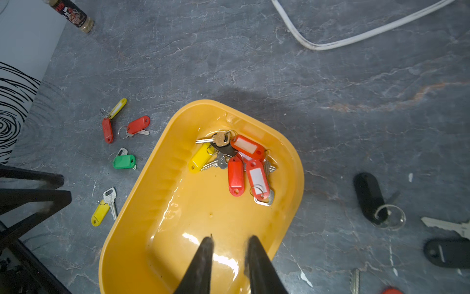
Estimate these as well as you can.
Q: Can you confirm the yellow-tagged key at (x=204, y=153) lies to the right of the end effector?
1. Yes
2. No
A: 2
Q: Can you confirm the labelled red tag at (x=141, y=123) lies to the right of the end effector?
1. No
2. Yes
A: 1
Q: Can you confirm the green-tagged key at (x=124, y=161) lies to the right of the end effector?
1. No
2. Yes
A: 1
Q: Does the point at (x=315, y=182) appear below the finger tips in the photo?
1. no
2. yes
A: 1
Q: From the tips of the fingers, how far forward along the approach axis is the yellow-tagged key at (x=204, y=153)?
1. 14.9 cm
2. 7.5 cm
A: 1
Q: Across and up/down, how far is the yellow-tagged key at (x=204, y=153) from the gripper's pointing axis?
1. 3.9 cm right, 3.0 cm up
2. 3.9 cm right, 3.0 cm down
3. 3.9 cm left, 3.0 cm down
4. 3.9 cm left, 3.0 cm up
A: 3
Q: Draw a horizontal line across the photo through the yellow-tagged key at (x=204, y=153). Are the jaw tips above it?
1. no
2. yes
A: 1
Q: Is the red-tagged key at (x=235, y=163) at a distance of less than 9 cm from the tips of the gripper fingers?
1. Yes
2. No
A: 2
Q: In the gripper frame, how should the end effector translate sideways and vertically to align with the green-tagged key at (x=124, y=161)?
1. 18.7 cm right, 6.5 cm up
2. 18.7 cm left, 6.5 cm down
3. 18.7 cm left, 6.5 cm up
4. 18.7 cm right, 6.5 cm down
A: 2
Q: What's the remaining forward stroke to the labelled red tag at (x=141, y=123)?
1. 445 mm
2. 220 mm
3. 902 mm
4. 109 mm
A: 2
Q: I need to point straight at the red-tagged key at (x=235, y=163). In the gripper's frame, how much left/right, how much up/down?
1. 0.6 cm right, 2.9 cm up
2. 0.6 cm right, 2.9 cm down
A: 2
